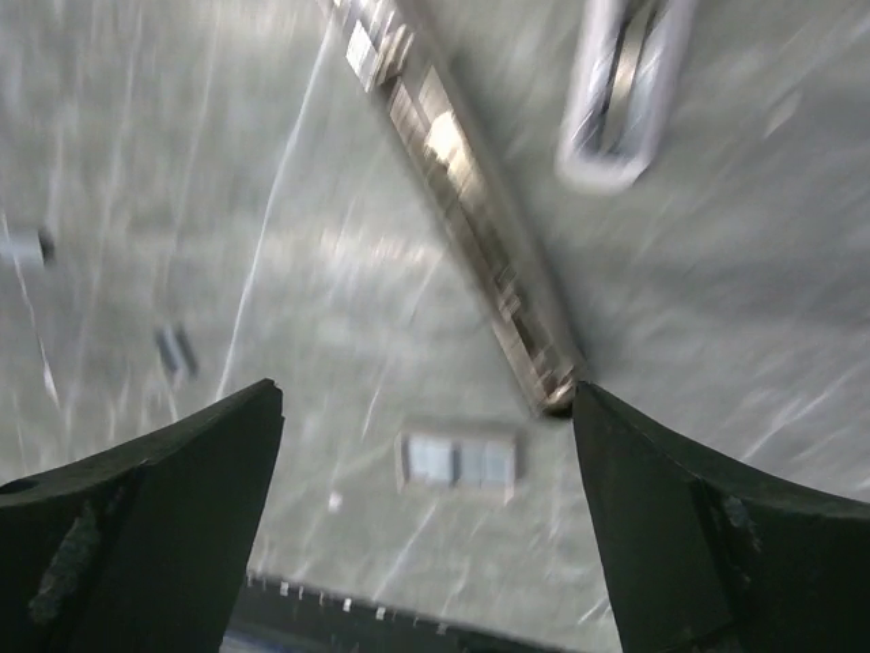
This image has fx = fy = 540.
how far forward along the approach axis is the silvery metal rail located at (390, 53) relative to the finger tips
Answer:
about 93 mm
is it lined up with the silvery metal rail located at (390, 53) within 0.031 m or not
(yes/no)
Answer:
no
